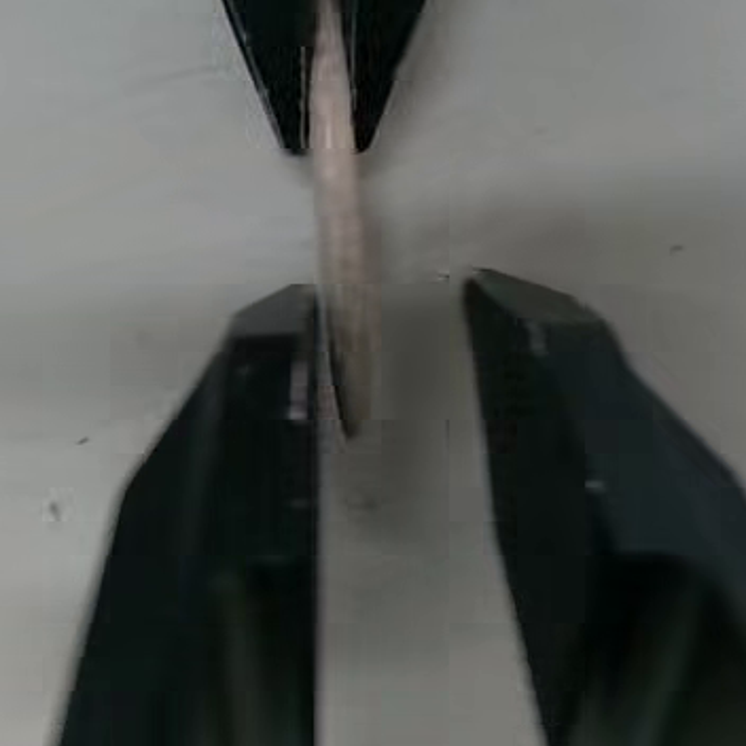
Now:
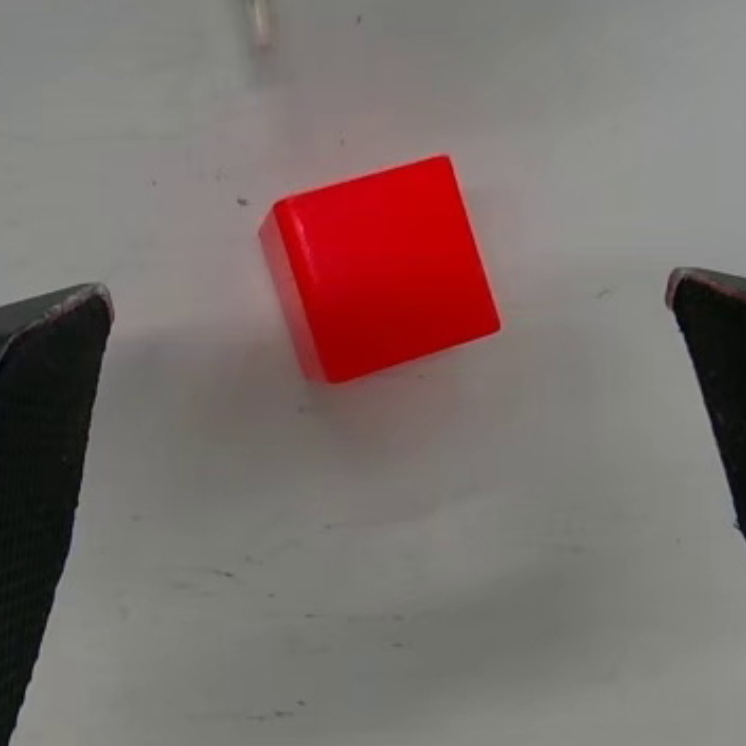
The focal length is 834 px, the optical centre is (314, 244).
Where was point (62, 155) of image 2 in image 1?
hidden
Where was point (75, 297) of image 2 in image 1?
on the gripper
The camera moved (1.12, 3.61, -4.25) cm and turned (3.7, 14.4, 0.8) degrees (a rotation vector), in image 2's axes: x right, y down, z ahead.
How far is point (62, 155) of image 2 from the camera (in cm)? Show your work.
In image 1: hidden, so can't triangulate
Depth ≈ 14.0 cm
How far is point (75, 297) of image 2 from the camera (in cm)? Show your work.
In image 1: it moves with the camera, so can't triangulate
Depth ≈ 9.4 cm
